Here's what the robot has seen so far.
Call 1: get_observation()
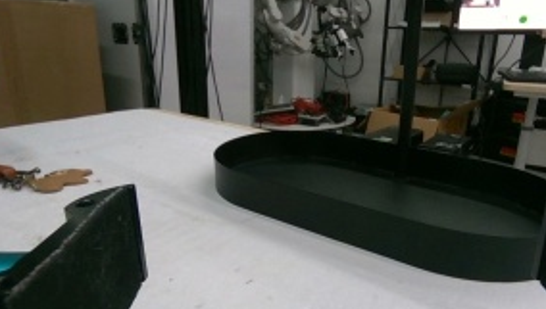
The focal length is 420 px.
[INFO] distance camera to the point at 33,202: 0.3 meters
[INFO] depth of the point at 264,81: 3.2 meters
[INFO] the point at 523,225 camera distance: 0.3 meters
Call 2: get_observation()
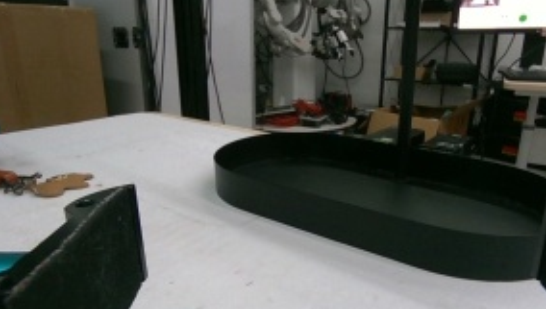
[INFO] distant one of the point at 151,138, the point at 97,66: the point at 97,66
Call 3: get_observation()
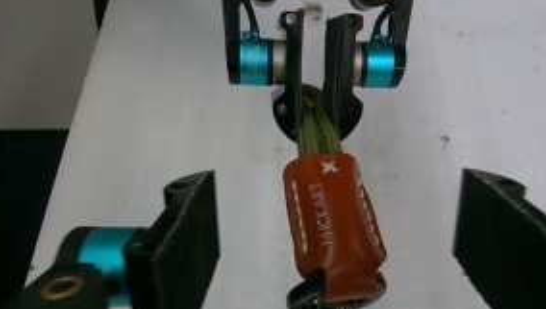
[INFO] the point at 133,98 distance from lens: 0.3 meters
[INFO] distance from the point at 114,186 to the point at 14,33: 1.2 meters
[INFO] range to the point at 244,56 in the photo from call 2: 2.6 meters
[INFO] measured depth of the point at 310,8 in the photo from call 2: 3.1 meters
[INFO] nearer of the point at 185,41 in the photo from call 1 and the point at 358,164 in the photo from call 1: the point at 358,164 in the photo from call 1
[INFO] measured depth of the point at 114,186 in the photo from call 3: 0.3 meters
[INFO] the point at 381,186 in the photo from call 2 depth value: 0.4 meters
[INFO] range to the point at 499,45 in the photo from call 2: 2.9 meters
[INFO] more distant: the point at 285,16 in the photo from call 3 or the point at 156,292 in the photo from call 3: the point at 285,16 in the photo from call 3
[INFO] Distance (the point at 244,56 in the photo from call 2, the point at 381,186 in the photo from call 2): 2.3 meters
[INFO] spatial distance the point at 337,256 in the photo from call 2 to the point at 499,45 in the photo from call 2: 3.2 meters
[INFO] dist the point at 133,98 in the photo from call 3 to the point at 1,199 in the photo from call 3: 0.2 meters
